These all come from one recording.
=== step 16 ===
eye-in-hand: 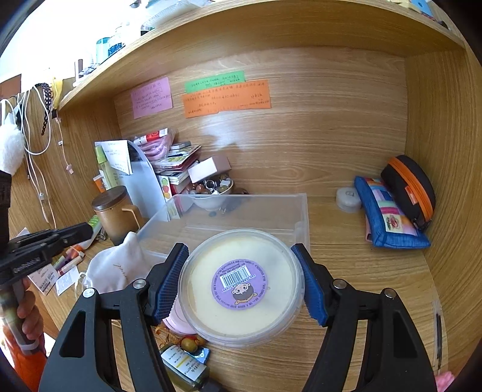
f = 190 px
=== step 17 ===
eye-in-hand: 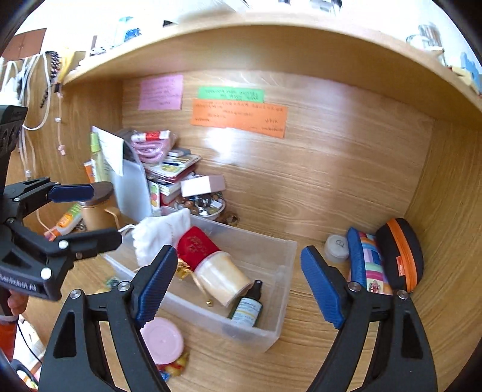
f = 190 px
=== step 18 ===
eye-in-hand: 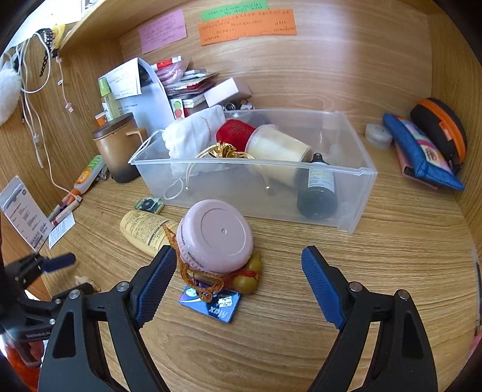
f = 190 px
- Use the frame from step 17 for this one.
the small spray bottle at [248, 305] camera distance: 21.2 cm
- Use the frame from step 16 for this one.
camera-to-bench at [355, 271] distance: 23.0 cm
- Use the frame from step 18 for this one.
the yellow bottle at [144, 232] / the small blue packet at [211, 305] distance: 10.2 cm
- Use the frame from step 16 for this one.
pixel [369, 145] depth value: 32.0 cm
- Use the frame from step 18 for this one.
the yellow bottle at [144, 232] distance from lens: 17.7 cm
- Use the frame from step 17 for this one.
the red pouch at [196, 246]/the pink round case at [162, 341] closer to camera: the pink round case
